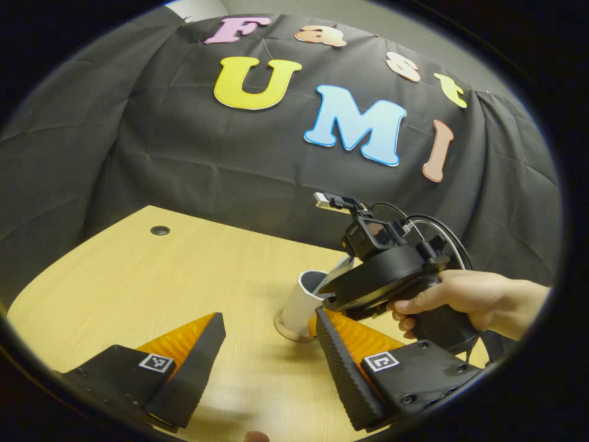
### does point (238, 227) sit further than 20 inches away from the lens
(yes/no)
yes

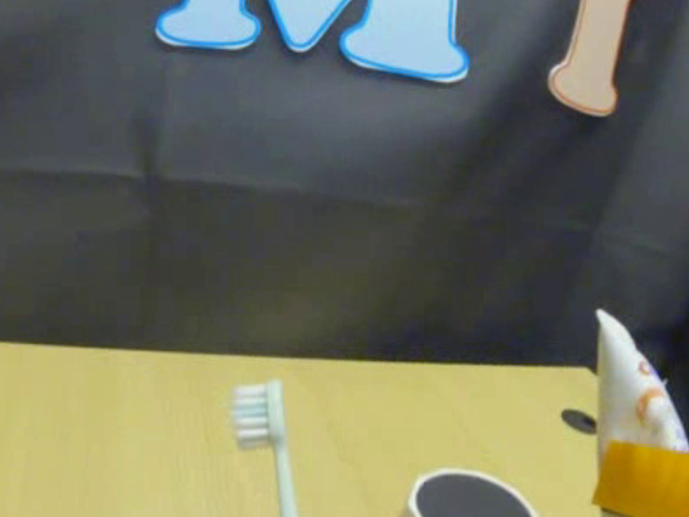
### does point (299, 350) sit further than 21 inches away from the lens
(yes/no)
yes

